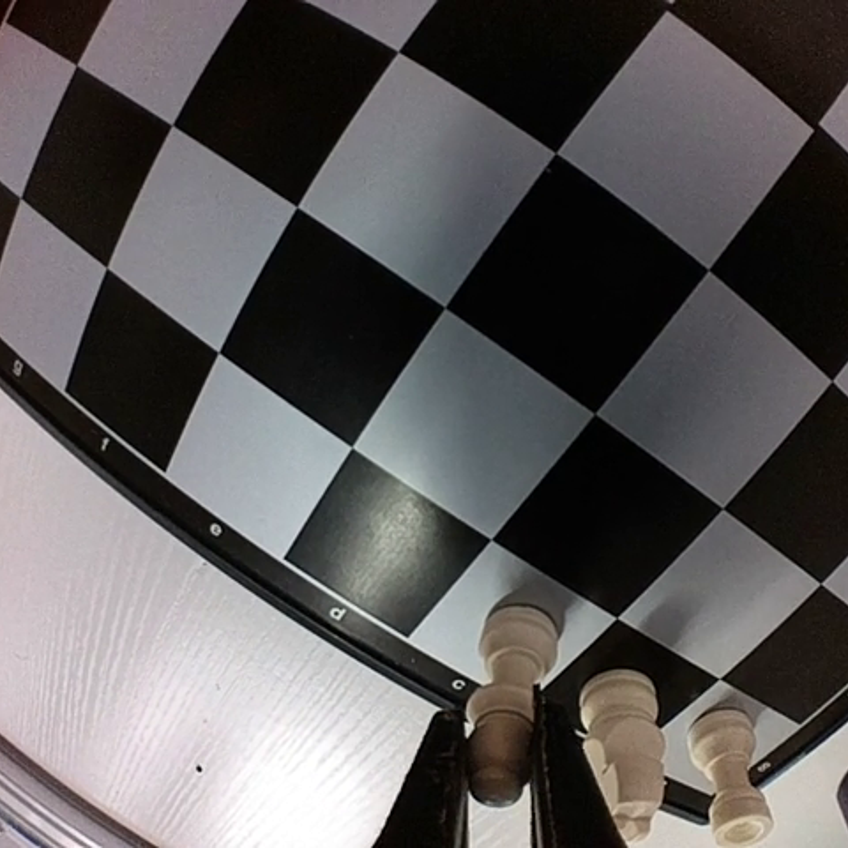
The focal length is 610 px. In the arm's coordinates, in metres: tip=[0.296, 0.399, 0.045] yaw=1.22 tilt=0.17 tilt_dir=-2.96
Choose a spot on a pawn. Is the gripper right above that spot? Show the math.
Pawn: pixel (518, 636)
Going straight down, the gripper lands at: (495, 733)
Error right in the image ≈ 0.003 m
Error up in the image ≈ 0.004 m
Image right, in the arm's axes = (cos(yaw), sin(yaw)) = (cos(1.22), sin(1.22)) = (0.344, 0.939)
Image up, in the arm's axes = (-sin(yaw), cos(yaw)) = (-0.939, 0.344)
Move = error right · image right + error up · image up = 0.003 · (0.344, 0.939) + 0.004 · (-0.939, 0.344) = (-0.003, 0.004) m
Target = tip + move = (0.296, 0.399) + (-0.003, 0.004) = (0.293, 0.403) m
Length of the move = √((-0.003)² + 0.004²) = 0.005 m
Lined up (within 0.02 m)? 0.005 < 0.02, so yes
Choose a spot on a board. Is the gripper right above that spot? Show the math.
Board: pixel (643, 318)
Going straight down, the gripper lands at: (495, 733)
Error right in the image ≈ 0.023 m
Error up in the image ≈ 0.065 m
Image right, in the arm's axes = (cos(yaw), sin(yaw)) = (cos(1.22), sin(1.22)) = (0.344, 0.939)
Image up, in the arm's axes = (-sin(yaw), cos(yaw)) = (-0.939, 0.344)
Move = error right · image right + error up · image up = 0.023 · (0.344, 0.939) + 0.065 · (-0.939, 0.344) = (-0.053, 0.044) m
Target = tip + move = (0.296, 0.399) + (-0.053, 0.044) = (0.243, 0.443) m
Length of the move = √((-0.053)² + 0.044²) = 0.069 m
Lined up (within 0.02 m)? 0.069 ≥ 0.02, so no
